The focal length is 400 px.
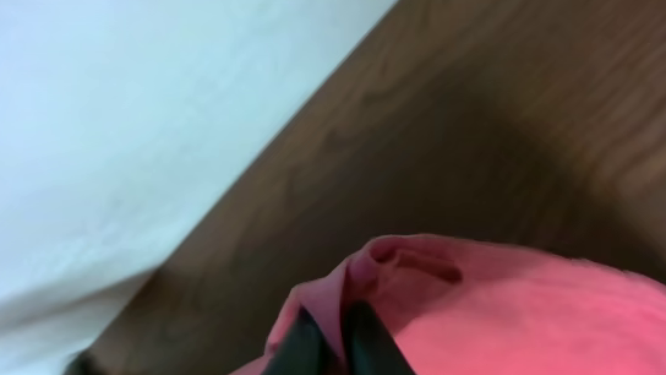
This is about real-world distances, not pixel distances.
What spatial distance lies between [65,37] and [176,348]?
0.482 m

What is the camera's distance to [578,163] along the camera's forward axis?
0.369 meters

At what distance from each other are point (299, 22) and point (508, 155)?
0.266 metres

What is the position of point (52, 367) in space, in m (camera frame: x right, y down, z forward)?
(-0.514, 0.329, 0.724)

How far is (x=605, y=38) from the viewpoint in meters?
0.372

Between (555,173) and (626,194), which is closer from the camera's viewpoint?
(626,194)

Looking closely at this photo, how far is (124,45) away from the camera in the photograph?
353mm

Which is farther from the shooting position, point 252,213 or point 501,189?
point 252,213

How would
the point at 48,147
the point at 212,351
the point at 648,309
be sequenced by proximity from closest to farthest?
the point at 648,309
the point at 48,147
the point at 212,351

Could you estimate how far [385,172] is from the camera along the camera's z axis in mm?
477

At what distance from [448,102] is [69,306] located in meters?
0.635

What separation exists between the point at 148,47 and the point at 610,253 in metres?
0.454

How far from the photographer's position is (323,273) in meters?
0.501

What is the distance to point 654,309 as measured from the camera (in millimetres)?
306

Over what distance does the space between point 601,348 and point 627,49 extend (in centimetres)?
26.7

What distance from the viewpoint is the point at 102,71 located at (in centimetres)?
36.0

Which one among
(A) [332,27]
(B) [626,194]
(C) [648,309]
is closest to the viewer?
(C) [648,309]

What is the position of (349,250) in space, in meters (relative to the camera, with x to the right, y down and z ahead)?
(0.020, 0.077, 0.485)

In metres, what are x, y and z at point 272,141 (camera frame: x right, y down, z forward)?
(-0.088, -0.067, 0.581)

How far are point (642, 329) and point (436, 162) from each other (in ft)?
0.759

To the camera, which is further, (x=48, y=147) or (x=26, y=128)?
(x=48, y=147)

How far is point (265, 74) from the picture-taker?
0.471m

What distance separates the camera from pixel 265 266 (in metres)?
0.553
